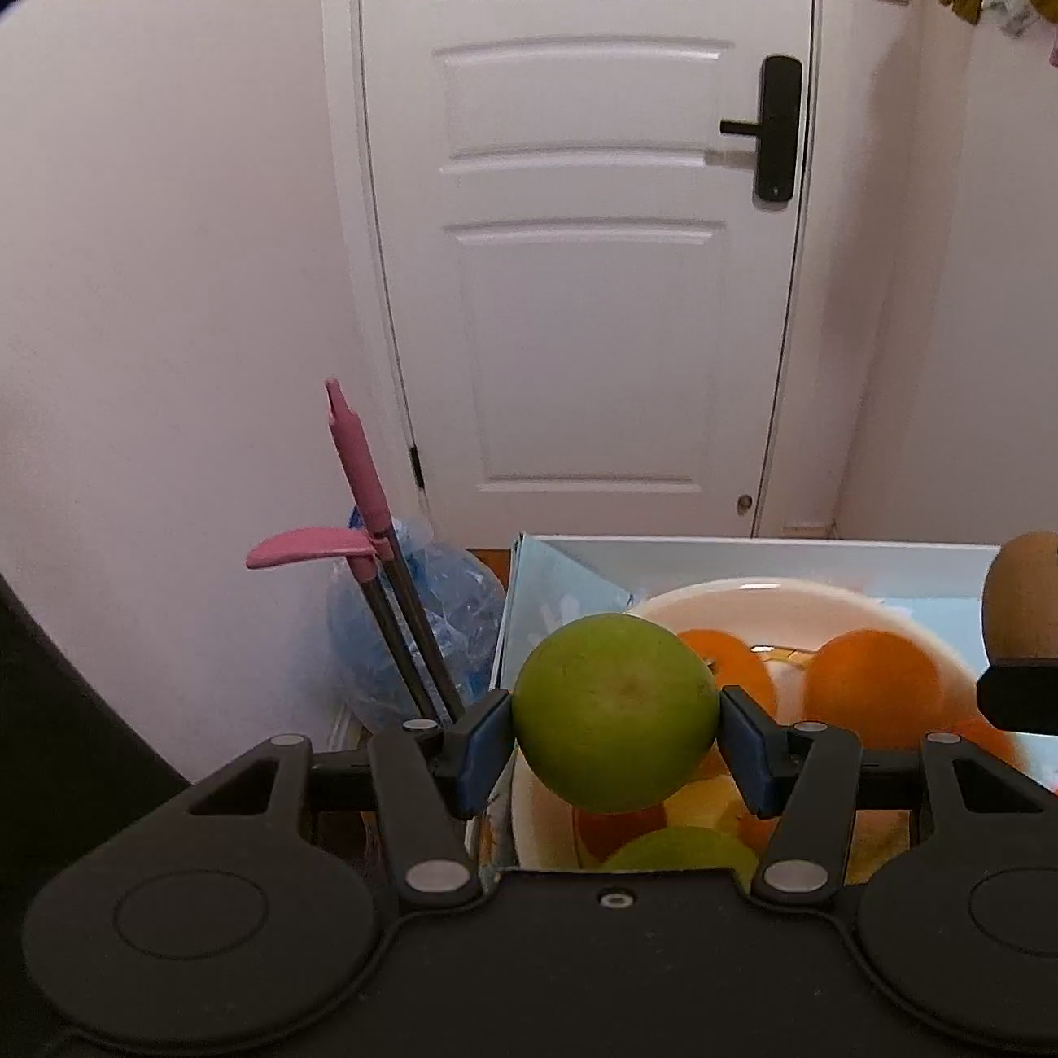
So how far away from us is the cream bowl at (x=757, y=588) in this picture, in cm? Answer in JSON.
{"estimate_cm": 27.0}

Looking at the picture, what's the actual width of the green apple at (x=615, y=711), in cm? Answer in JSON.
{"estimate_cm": 4.8}

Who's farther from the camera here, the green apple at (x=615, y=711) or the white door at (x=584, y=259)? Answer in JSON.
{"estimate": "white door"}

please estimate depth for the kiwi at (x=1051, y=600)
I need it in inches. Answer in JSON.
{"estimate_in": 5.0}

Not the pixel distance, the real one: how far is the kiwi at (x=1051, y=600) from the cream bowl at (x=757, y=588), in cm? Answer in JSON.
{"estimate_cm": 15.2}

